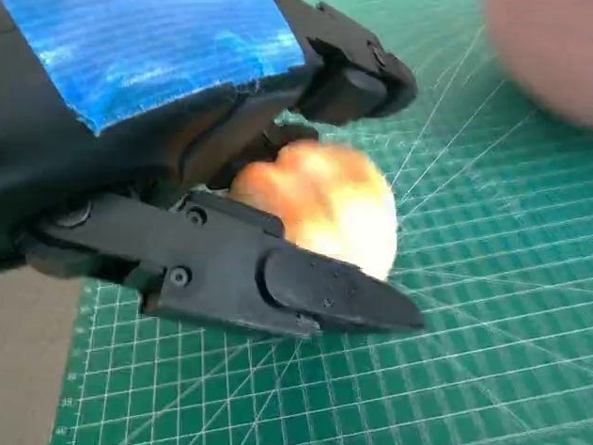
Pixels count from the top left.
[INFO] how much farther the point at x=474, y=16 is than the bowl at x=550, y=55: 10.0 cm.
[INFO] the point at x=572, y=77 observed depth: 16.9 cm.
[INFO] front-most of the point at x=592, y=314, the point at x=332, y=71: The point at x=332, y=71.
